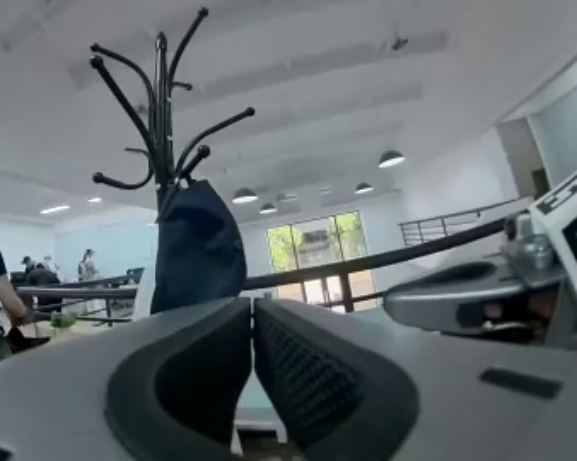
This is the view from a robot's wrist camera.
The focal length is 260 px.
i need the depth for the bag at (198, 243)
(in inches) 14.5 in
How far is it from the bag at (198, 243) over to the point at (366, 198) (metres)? 7.195 m
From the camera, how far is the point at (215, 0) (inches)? 70.5 in
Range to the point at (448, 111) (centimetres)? 505.6 cm
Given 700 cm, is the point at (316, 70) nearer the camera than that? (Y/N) Y
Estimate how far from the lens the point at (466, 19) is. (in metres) 2.669 m
